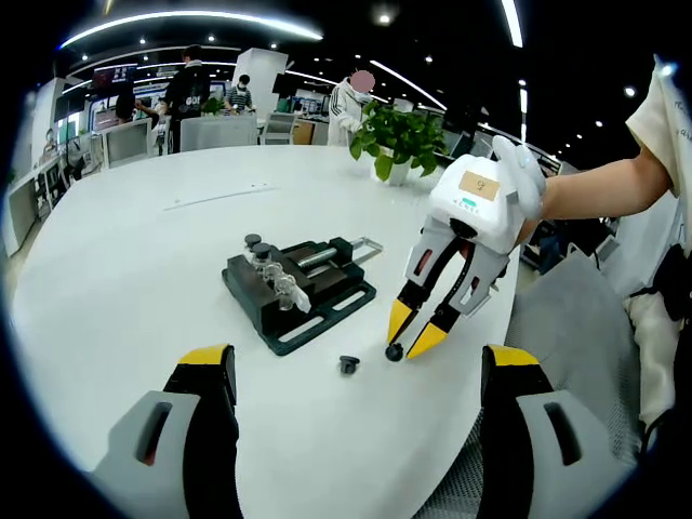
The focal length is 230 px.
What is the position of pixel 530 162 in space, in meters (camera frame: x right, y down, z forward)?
(0.107, -0.053, 0.100)

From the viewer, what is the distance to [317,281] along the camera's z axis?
25.5cm

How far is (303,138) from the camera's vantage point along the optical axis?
4.550 meters

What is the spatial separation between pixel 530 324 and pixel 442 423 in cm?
22.9

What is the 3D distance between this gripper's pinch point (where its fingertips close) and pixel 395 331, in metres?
0.107

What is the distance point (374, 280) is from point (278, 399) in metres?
0.209

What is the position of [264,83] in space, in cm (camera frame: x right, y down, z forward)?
(-209.1, -387.4, 394.7)

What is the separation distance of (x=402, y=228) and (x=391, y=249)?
10.5cm

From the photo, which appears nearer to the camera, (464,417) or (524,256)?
(464,417)

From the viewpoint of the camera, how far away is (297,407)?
152mm

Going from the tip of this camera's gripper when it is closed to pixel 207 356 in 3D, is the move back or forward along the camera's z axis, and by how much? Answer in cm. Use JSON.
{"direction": "back", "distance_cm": 3.9}

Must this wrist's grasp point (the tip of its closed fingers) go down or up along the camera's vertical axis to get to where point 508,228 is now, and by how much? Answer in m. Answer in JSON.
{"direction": "up", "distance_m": 0.072}

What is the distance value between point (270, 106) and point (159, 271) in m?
5.630

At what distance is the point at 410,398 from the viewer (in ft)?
0.581

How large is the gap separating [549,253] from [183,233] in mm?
3221

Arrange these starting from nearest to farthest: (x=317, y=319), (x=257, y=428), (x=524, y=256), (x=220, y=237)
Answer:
(x=257, y=428) < (x=317, y=319) < (x=220, y=237) < (x=524, y=256)

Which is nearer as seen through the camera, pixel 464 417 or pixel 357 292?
pixel 464 417

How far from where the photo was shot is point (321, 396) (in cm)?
16.6

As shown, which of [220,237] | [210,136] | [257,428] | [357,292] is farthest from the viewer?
[210,136]

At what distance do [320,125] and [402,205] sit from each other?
4.774 metres

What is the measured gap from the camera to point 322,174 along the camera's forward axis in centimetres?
74.3

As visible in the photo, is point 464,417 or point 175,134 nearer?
point 464,417

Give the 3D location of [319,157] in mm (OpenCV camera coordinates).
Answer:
(-164, -439, 1004)

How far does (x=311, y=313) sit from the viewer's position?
238mm

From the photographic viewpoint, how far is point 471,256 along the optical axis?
0.182 metres

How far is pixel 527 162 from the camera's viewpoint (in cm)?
10.1

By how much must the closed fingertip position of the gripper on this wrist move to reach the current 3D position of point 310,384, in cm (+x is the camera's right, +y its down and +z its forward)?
(-4.2, 6.0, 5.8)
